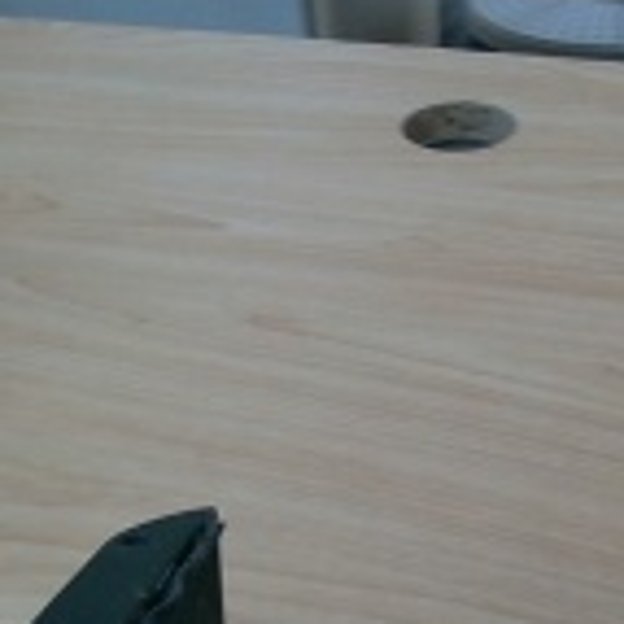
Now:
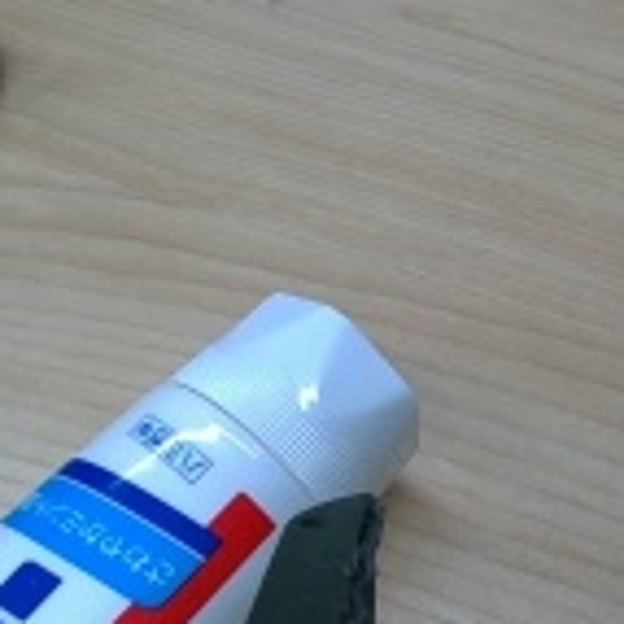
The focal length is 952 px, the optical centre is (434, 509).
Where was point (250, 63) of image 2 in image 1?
[120, 374]
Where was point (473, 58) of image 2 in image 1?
[311, 353]
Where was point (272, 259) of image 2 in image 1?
hidden
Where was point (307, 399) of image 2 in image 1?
out of view
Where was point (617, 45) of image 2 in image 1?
[432, 332]
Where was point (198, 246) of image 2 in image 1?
[73, 540]
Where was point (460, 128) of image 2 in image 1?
[301, 415]
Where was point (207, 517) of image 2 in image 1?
out of view
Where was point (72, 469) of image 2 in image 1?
out of view
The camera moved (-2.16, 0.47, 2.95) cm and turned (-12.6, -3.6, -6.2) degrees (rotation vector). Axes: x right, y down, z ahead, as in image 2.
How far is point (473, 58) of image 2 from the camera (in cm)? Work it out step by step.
In image 1: (311, 353)
Lens distortion: small
With the camera's turn undone = (311, 353) rotated by (12.6, 3.6, 6.2) degrees = (396, 118)
Parallax in x = 396 − 473 = -77 px
Pixels from centre = 396 − 434 = -38 px
Depth = (focal length × move right − pixels from centre × move ahead) / parallax = (952 × (-2.16) − (-38) × 2.95) / (-77) = (-2056.32 − (-112.1)) / (-77) = -1944.22 / (-77) = 25.2 cm
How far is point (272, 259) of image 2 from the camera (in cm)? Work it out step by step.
In image 1: hidden, so can't triangulate
Estimated depth ≈ 21.1 cm
